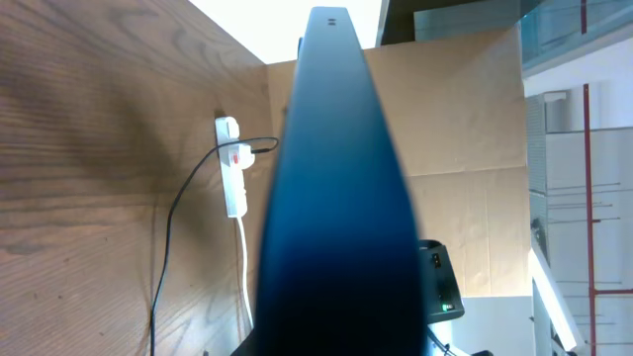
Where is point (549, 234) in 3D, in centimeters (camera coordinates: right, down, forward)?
(204.0, 50.2, 282.0)

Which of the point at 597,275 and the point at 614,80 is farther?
the point at 597,275

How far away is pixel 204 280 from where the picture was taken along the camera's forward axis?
1.791 ft

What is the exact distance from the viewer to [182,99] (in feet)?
1.729

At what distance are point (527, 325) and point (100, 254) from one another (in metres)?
4.023

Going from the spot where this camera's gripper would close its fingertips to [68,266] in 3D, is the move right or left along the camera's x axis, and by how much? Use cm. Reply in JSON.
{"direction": "left", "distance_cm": 23.6}

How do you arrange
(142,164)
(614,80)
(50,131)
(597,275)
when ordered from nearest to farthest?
(50,131) < (142,164) < (614,80) < (597,275)

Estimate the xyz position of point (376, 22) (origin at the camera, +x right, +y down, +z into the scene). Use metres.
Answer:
(0.146, -0.400, 0.821)

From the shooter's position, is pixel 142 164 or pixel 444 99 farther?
pixel 444 99

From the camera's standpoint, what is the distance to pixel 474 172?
0.957 metres

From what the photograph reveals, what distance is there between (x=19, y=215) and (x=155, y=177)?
0.183 m

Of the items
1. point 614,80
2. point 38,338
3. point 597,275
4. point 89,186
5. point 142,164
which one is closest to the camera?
point 38,338

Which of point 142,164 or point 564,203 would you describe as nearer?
point 142,164

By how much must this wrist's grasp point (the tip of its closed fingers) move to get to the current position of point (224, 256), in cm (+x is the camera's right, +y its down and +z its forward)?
(-18.5, 11.9, 53.1)

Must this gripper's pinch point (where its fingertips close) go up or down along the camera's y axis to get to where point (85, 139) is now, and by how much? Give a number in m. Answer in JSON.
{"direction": "up", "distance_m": 0.074}

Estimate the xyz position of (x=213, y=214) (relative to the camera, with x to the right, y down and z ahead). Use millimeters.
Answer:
(-198, 67, 599)

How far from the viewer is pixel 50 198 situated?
289mm

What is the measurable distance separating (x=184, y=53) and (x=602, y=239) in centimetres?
354.2

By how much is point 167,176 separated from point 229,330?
34.2 centimetres

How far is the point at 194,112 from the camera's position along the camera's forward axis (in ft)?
1.838

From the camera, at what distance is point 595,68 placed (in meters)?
2.371

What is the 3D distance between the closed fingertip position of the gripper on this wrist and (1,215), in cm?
29.1

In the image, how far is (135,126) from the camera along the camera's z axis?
0.408 m

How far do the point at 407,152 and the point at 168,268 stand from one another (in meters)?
0.743

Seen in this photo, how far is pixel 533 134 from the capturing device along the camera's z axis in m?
2.867

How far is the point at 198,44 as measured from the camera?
1.948 ft

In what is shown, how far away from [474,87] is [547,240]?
260.4cm
